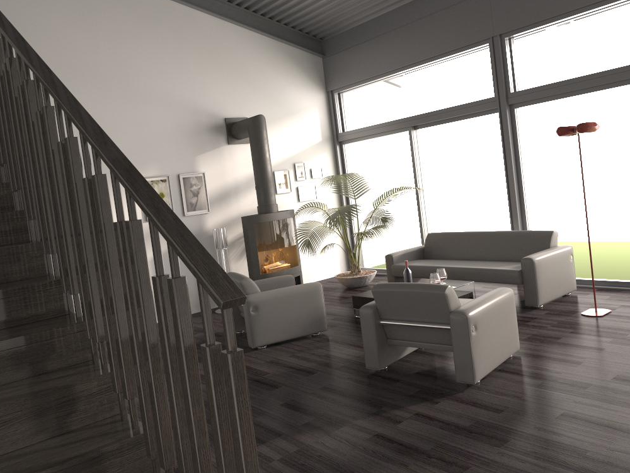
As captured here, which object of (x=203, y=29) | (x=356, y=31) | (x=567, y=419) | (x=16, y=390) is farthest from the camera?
(x=356, y=31)

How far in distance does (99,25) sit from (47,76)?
5.27 metres

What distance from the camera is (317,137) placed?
9.14 m

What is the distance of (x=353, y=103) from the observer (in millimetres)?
9636

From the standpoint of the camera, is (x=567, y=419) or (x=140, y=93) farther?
(x=140, y=93)

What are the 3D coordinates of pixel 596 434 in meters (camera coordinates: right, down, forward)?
(1.52, 1.07, 3.07)

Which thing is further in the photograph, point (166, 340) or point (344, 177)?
point (344, 177)

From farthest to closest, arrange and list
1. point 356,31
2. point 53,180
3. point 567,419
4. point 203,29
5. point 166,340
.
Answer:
point 356,31
point 203,29
point 567,419
point 53,180
point 166,340

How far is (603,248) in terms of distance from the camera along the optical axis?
8.82m

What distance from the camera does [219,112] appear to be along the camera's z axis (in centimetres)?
802

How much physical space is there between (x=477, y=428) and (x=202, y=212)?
17.6 ft

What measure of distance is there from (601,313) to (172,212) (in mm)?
4823

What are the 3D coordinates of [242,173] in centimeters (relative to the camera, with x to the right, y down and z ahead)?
(-108, -94, 824)

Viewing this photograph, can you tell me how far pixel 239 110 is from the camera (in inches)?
323

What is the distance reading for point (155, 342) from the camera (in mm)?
1854

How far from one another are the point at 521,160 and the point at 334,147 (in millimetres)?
3393

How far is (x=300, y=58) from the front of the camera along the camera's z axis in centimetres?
894

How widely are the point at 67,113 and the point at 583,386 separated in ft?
11.4

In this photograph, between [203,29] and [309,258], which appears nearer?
[203,29]

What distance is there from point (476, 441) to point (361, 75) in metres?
6.51

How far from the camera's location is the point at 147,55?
24.1ft

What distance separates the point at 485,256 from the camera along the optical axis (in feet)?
22.2

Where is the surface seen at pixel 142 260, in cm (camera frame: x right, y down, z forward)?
(-57, 8, 183)
